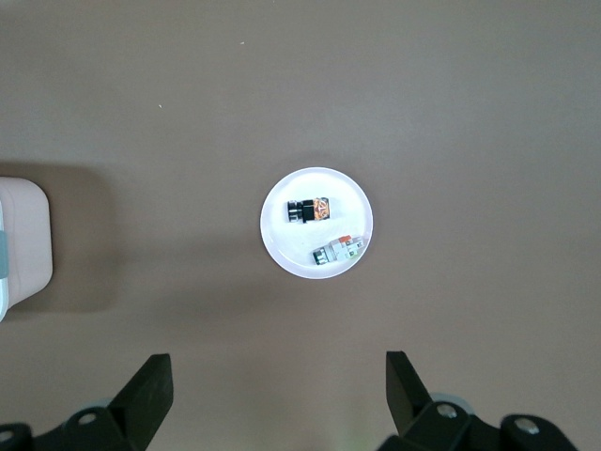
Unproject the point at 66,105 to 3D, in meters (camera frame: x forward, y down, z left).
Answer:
(0.593, -0.200, 0.390)

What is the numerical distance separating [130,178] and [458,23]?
0.59m

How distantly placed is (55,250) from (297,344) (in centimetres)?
45.1

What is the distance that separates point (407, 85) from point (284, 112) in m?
0.20

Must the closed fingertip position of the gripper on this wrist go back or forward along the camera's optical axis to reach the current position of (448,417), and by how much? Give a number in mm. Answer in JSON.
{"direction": "back", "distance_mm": 64}

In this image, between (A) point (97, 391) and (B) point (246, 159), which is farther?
(A) point (97, 391)

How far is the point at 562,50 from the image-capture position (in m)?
0.57

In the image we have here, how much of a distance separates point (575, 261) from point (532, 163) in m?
0.19

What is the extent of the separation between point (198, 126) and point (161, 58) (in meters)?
0.12

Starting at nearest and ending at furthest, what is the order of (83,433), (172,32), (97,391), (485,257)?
(83,433) < (172,32) < (485,257) < (97,391)

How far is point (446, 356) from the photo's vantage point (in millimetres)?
643

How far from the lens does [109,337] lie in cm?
64.6

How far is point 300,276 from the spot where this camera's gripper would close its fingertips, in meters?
0.46

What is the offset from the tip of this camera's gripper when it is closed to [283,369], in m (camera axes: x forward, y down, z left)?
(0.486, 0.196, 0.024)

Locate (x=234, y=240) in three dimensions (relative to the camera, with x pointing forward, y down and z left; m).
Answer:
(0.620, 0.022, 0.116)

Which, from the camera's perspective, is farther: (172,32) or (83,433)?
(172,32)

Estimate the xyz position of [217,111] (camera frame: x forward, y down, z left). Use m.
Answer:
(0.592, -0.189, 0.139)

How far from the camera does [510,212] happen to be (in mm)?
608

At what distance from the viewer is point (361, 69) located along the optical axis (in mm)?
580

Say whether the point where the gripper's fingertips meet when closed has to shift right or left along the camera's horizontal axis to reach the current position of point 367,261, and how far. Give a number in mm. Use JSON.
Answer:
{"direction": "right", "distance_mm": 122}

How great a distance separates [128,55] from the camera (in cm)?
58.1

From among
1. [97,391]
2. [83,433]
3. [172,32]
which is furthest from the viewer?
[97,391]

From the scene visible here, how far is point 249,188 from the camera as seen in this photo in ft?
2.00

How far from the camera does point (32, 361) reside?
653 mm

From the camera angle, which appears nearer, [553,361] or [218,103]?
[218,103]

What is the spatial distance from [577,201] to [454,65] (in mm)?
308

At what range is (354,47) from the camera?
1.890ft
